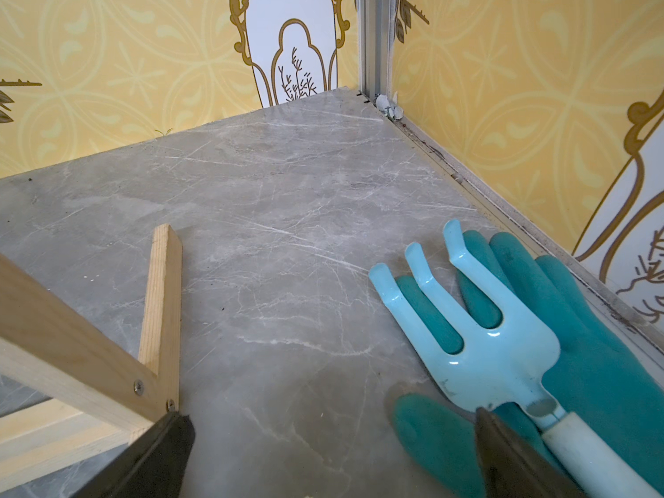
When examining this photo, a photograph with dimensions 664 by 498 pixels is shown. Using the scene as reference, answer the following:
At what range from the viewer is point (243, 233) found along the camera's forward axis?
0.859ft

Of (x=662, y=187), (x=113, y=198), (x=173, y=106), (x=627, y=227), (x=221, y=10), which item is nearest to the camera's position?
(x=662, y=187)

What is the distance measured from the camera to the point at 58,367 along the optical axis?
0.095 metres

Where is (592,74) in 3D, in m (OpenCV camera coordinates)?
(0.191, -0.120, 0.229)

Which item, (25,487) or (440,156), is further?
(440,156)

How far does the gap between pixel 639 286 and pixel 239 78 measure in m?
0.471

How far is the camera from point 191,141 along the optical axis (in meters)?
0.394

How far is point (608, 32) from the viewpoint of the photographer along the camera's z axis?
0.703 ft

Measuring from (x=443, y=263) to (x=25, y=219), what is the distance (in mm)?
416

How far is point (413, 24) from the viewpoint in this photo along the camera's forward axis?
15.00 inches

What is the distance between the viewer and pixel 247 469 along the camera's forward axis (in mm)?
142

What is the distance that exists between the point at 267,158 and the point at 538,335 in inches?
11.55

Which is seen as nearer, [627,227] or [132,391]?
[132,391]

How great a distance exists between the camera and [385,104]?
444 mm

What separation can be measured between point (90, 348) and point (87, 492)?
0.068 m

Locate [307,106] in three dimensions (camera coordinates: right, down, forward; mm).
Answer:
(-36, -190, 433)

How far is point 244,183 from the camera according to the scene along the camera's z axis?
1.031 ft

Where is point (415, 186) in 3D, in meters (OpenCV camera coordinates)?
(0.080, -0.055, 0.290)

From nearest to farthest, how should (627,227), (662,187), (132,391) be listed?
(132,391), (662,187), (627,227)

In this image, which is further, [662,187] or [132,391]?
[662,187]

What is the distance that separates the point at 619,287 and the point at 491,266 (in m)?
0.140

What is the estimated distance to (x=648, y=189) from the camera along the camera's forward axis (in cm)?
21.3

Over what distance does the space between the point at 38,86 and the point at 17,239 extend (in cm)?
20.8
